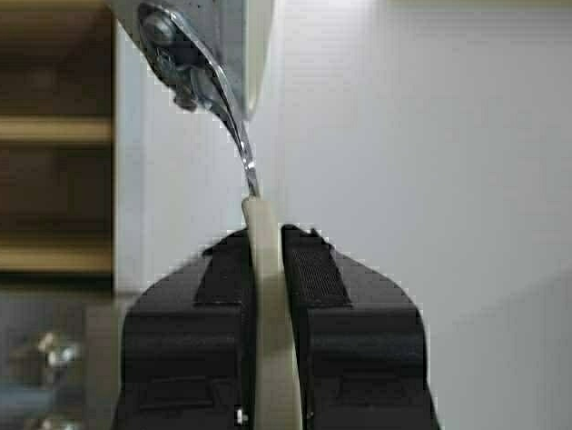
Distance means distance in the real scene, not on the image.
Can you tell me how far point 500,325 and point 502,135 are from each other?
385 millimetres

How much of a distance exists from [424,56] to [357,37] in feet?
0.44

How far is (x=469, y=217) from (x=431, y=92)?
0.848 feet

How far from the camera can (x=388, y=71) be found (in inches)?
46.37

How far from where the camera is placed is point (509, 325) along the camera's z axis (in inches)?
48.25

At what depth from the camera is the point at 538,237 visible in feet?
3.96

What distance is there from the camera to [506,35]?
45.87 inches

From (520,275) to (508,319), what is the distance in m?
0.09

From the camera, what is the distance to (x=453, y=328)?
4.033 feet

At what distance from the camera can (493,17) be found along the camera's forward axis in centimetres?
116.2

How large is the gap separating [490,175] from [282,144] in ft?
1.36

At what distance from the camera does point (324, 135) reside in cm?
119.5

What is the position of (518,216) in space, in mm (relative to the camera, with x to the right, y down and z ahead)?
(463, 4, 1202)

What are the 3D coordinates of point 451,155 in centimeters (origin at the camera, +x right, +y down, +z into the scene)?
(32.6, -11.8, 119.2)

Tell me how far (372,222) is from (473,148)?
243mm

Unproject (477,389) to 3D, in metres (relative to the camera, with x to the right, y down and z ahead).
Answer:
(0.396, 0.362, 1.241)

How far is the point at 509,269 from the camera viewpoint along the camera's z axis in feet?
3.98

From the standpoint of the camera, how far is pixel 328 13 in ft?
3.83
